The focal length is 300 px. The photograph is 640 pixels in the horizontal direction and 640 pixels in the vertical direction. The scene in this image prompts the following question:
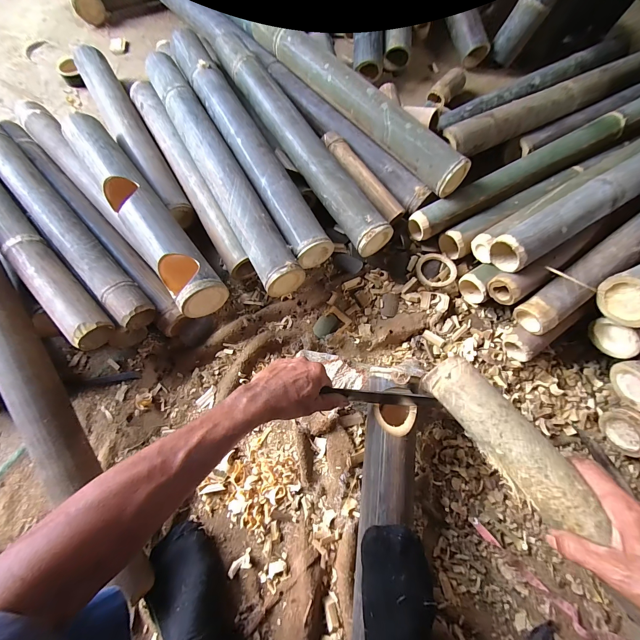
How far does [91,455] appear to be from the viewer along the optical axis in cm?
46.9

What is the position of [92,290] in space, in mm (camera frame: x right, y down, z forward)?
(-389, -51, 515)

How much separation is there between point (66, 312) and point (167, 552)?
1.349 ft

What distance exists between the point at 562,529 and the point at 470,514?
8.32 inches

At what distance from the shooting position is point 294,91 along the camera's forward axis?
0.704m

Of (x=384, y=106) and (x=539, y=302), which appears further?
(x=384, y=106)

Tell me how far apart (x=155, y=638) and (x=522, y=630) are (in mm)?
558

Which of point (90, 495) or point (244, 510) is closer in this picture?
point (90, 495)

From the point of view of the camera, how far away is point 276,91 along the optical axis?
63.0 centimetres

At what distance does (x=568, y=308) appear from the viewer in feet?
1.602

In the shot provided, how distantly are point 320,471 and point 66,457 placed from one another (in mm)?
385

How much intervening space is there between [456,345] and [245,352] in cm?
40.9

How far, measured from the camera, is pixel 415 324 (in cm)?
59.0

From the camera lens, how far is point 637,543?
0.269 meters

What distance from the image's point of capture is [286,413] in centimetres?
38.0

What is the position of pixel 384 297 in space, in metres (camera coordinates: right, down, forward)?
(0.132, -0.047, 0.614)

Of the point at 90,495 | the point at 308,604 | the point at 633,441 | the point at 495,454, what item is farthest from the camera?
the point at 633,441

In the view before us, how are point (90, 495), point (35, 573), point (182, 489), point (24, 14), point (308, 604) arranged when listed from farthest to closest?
point (24, 14) → point (308, 604) → point (182, 489) → point (90, 495) → point (35, 573)

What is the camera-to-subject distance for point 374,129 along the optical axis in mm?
618

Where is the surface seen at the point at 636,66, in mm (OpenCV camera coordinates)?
(754, -604, 717)

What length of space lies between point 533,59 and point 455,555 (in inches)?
47.08

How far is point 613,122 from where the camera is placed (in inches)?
25.04

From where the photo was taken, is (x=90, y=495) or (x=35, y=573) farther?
(x=90, y=495)
